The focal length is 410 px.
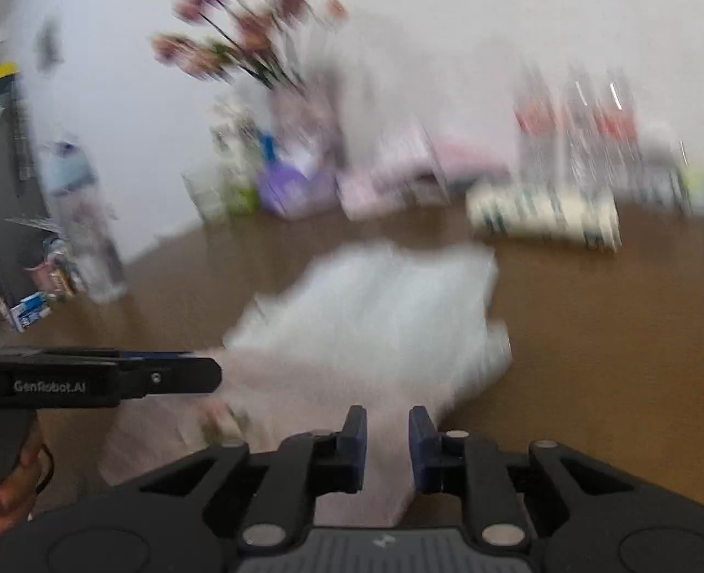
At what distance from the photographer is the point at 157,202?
4.959 ft

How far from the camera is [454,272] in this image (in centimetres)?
35.5

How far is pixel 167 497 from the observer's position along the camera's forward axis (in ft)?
0.198

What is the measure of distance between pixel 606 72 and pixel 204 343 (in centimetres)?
72.2

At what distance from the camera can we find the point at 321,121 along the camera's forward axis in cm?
79.0

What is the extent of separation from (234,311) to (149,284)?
0.733ft

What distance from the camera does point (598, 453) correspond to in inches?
7.05

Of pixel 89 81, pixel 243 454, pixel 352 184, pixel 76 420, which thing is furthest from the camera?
pixel 89 81

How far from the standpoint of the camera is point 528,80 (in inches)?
24.27

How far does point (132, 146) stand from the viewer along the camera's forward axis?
4.779ft

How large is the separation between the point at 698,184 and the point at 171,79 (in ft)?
4.783

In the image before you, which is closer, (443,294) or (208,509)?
(208,509)

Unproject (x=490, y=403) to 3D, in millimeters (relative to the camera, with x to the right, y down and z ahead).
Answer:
(85, 72, 234)

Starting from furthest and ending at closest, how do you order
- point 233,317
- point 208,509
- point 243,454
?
point 233,317 > point 243,454 > point 208,509

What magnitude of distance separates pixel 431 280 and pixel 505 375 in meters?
0.116

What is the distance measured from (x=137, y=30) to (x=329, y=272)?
145.4 cm

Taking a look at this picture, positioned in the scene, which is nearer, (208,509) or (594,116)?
(208,509)

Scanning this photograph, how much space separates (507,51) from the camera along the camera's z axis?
610 mm

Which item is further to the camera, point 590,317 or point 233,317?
point 233,317

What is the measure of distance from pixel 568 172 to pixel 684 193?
0.218 m

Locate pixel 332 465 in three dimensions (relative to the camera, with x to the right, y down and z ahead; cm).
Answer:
(-0.5, 4.3, 9.2)

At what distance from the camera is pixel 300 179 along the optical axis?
70.4 cm

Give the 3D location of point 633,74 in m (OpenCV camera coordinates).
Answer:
(0.459, -0.373, 0.494)
